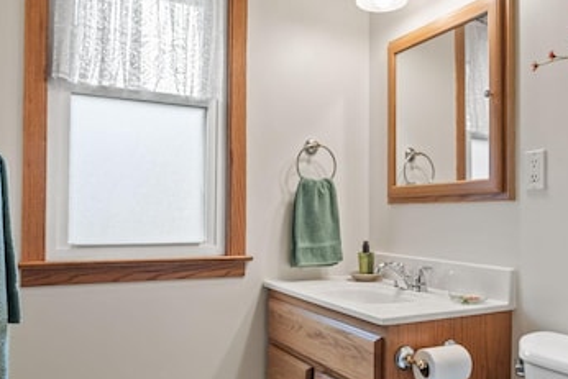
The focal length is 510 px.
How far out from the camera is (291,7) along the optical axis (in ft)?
7.32

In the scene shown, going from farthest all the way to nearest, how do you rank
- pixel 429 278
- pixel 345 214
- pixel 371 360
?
pixel 345 214, pixel 429 278, pixel 371 360

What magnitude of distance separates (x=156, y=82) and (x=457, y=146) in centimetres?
114

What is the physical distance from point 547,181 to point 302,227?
38.8 inches

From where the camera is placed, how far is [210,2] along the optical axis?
2097 mm

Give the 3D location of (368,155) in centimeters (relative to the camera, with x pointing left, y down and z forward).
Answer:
(-40, -16, 235)

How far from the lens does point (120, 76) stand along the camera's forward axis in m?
1.94

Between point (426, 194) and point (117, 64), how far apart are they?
124 centimetres

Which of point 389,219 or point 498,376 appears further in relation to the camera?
point 389,219

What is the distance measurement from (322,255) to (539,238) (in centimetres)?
91

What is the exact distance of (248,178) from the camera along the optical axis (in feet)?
6.94

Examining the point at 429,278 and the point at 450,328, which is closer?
the point at 450,328

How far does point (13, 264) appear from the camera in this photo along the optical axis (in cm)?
133

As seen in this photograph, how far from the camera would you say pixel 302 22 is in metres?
2.25

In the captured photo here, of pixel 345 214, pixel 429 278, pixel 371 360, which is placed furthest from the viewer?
pixel 345 214

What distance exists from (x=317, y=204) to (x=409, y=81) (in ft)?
2.10

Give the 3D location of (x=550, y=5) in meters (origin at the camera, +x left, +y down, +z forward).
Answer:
(-0.80, -0.55, 1.49)

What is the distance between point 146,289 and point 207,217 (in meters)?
0.36

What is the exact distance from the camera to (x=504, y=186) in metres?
1.60

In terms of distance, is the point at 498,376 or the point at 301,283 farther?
the point at 301,283

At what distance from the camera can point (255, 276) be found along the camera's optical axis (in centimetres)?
210

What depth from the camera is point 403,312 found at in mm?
1394

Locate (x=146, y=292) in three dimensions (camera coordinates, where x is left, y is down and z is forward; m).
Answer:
(0.50, 0.39, 1.92)
